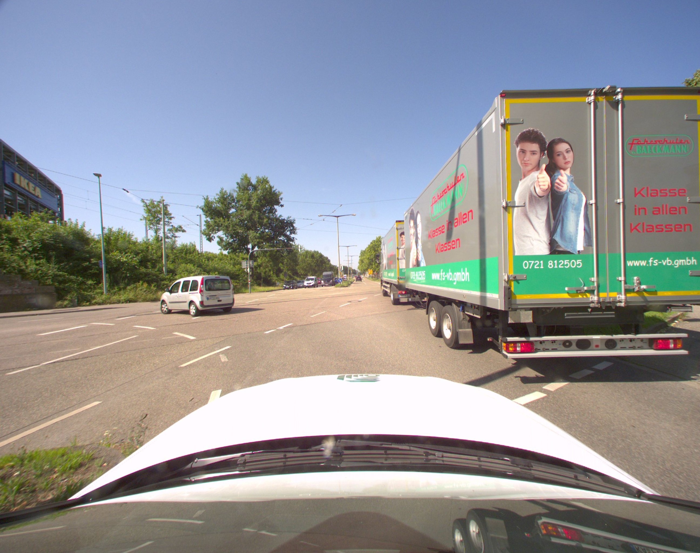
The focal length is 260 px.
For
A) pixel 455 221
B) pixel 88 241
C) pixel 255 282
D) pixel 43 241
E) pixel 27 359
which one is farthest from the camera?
pixel 255 282

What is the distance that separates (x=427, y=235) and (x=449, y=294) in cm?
187

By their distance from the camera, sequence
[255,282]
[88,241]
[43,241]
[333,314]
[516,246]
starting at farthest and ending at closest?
1. [255,282]
2. [88,241]
3. [43,241]
4. [333,314]
5. [516,246]

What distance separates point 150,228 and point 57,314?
19.1 meters

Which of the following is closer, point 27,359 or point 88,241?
point 27,359

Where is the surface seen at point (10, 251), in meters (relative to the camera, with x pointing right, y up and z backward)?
(-25.44, 1.71, -19.35)

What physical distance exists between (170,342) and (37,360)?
2.45m

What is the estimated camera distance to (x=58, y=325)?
11.5 m

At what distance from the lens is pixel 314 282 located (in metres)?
43.2

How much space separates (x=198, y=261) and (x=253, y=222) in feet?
50.0

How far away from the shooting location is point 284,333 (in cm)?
742

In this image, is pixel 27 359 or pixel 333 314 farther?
pixel 333 314

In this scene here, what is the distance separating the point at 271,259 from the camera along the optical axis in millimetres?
45410

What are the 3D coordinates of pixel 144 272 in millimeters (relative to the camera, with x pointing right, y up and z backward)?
(-19959, 236, -24836)

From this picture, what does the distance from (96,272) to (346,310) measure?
2381 centimetres

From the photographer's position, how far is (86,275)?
21.8 metres

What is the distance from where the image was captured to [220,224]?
1740 inches

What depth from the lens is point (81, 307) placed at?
63.9 ft

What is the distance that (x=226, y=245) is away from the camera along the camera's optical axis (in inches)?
2005

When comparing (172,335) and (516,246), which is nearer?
(516,246)

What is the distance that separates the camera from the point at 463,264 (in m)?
4.35

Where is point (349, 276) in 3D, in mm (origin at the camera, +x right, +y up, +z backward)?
(-1653, -359, -72763)

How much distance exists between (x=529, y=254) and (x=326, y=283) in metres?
41.8
